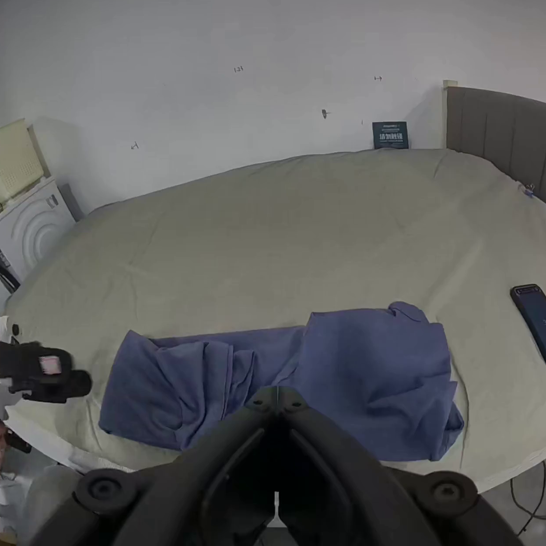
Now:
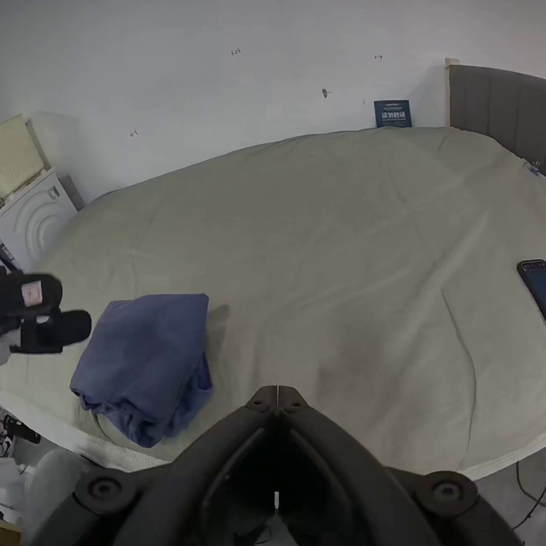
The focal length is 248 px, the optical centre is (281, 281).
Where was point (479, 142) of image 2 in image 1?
[475, 164]
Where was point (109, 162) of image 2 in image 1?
[109, 173]
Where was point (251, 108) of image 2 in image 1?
[252, 127]
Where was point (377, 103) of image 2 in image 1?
[375, 125]
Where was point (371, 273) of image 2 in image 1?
[368, 297]
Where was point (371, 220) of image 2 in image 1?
[369, 244]
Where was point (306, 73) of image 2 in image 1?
[307, 93]
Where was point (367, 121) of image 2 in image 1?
[365, 142]
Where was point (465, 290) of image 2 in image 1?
[459, 314]
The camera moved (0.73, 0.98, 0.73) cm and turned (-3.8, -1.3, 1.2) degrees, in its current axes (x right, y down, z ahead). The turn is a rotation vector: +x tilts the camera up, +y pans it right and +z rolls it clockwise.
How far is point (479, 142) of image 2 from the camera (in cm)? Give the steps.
Same point in image 1: (475, 164)
Lens distortion: too large to triangulate
Estimated depth ≈ 56.8 cm
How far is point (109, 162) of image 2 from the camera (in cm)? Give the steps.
Same point in image 1: (109, 173)
Lens distortion: too large to triangulate
Estimated depth ≈ 111.6 cm
